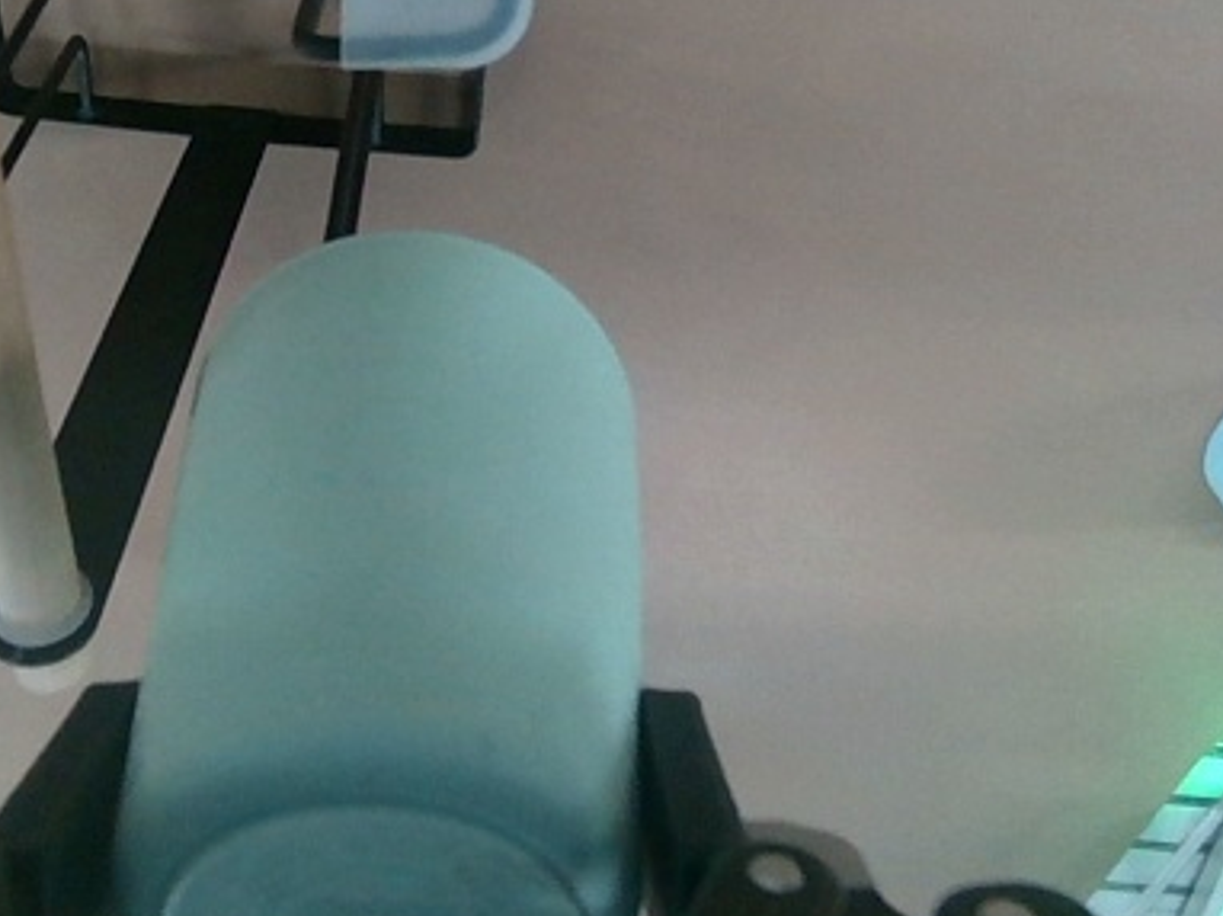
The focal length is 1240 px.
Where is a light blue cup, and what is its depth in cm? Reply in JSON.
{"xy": [379, 818], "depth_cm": 11.9}
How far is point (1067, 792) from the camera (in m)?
0.535
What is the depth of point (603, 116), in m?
0.336
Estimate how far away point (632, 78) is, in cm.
32.9
